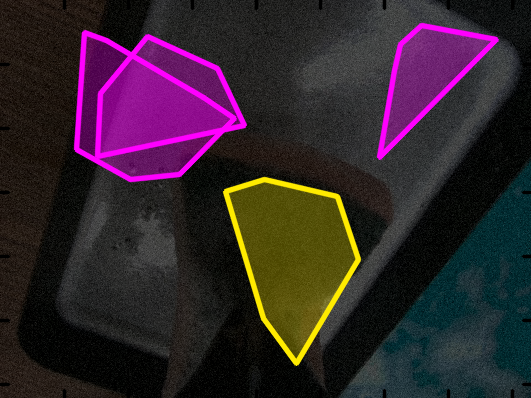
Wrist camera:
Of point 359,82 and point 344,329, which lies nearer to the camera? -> Point 359,82
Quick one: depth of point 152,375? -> 231 millimeters
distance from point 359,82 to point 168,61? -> 95 millimeters
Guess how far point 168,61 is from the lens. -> 174 millimeters
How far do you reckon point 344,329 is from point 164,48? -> 194 millimeters
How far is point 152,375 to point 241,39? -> 211 millimeters
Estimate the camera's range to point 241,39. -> 172 millimeters
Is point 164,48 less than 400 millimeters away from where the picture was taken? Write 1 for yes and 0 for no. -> 1
